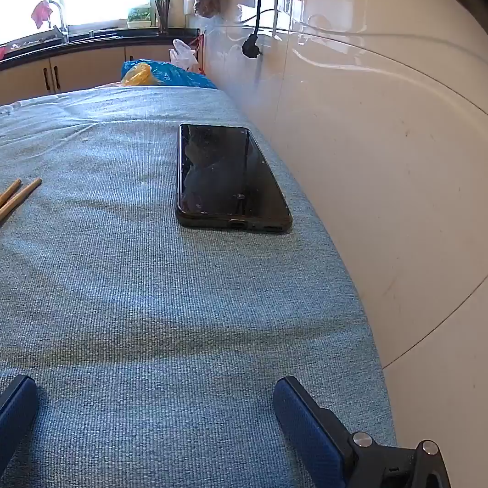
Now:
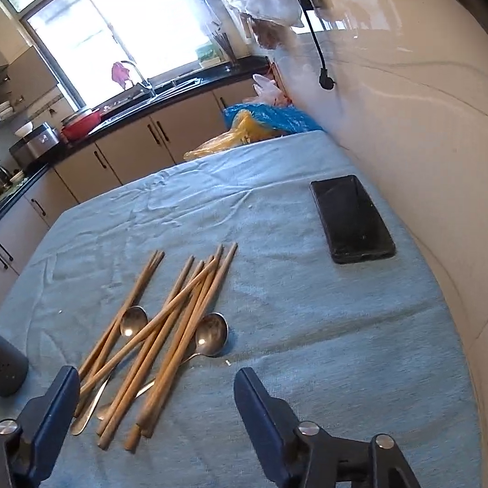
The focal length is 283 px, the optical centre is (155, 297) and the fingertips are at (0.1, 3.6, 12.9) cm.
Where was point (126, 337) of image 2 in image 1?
out of view
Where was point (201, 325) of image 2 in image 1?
out of view
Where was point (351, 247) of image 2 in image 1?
[214, 207]
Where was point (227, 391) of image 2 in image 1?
out of view
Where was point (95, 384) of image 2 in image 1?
out of view
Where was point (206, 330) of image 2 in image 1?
out of view
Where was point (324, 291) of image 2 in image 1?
[146, 265]
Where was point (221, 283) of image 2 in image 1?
out of view
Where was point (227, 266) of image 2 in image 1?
[11, 209]
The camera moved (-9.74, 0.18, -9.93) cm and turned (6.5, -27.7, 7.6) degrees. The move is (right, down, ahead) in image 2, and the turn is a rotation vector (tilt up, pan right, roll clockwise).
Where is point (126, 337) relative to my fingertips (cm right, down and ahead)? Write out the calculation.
In image 1: out of view, so can't triangulate
Estimated depth ≈ 30.7 cm
Right of the camera ≈ -3.2 cm
Down from the camera ≈ 4.5 cm
Offset = (right, down, depth) − fingertips = (-3.2, 4.5, 30.7) − (0.1, 3.6, 12.9) = (-3.3, 0.9, 17.8) cm
Between the fingers? no
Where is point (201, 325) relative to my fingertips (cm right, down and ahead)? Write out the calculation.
In image 1: out of view, so can't triangulate
Estimated depth ≈ 26.7 cm
Right of the camera = (x − centre x) × depth / focal length = (201 − 155) × 26.7 / 283 = 4.3 cm
Down from the camera = (y − centre y) × depth / focal length = (325 − 297) × 26.7 / 283 = 2.6 cm
Offset = (right, down, depth) − fingertips = (4.3, 2.6, 26.7) − (0.1, 3.6, 12.9) = (4.2, -1.0, 13.8) cm
Between the fingers? no
